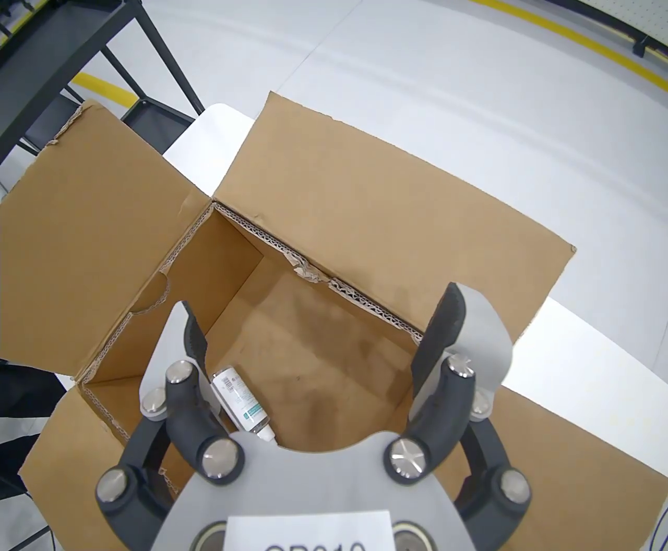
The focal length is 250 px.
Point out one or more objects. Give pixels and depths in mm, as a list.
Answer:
- bottle [240, 400]: 326 mm

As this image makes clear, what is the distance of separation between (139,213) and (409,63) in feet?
5.17

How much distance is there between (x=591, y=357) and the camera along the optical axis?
1.068ft

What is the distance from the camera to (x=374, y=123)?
45.86 inches

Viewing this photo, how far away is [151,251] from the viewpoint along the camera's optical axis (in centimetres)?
25.5

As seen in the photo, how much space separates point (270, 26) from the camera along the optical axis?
1.38m

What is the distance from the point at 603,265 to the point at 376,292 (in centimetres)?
127.4

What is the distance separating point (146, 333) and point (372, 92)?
1412 mm

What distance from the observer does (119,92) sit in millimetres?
1355

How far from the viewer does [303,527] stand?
0.05 meters

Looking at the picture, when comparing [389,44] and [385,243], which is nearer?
[385,243]

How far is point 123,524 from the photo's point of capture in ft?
0.20

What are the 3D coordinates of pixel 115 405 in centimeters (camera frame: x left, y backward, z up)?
(22.6, -26.1, -13.8)

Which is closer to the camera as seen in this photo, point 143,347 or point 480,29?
point 143,347

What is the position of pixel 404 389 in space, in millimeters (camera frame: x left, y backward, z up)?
(-103, -343, -155)

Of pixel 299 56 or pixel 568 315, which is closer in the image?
pixel 568 315

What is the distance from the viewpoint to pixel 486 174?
1.06 meters

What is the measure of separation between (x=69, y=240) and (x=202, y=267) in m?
0.13
